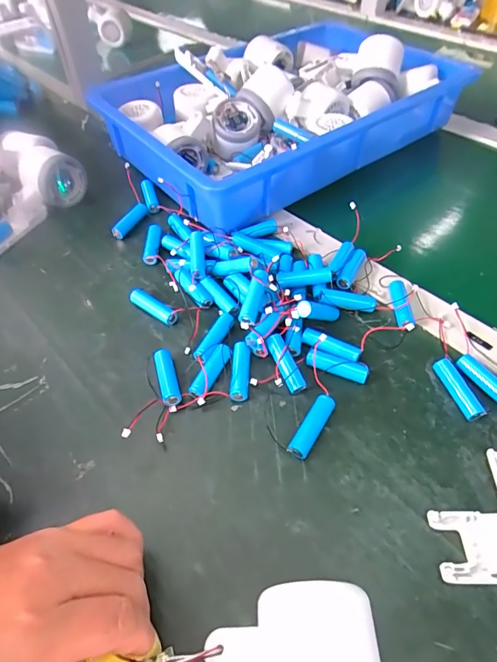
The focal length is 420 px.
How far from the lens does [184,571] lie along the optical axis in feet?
0.86

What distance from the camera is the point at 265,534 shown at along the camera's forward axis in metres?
0.27

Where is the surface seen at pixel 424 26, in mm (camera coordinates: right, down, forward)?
(370, -640, 878)

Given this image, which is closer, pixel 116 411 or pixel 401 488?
pixel 401 488

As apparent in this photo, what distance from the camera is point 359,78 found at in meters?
0.55

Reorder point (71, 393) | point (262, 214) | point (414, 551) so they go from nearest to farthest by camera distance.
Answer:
point (414, 551), point (71, 393), point (262, 214)

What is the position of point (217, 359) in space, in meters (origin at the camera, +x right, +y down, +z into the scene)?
(-0.026, 0.023, 0.347)

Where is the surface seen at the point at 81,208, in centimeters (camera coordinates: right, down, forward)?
(-19.9, -14.6, 49.8)

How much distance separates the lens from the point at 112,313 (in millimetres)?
394

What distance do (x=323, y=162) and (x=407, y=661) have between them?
424mm

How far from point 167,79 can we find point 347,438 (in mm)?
515

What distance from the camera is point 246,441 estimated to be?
31.5 centimetres

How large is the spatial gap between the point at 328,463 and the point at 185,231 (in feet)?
0.91

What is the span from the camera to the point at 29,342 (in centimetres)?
37.7

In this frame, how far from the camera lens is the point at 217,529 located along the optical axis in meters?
0.28

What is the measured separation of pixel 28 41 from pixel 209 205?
806mm

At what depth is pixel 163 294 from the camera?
1.306ft

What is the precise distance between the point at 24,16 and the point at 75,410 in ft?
3.42

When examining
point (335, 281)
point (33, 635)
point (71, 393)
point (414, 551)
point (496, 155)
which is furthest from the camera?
point (496, 155)

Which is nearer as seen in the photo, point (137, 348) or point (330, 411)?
point (330, 411)

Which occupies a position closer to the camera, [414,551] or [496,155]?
[414,551]

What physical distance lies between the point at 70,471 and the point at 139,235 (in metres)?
0.26

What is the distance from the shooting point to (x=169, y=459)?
30.5 centimetres
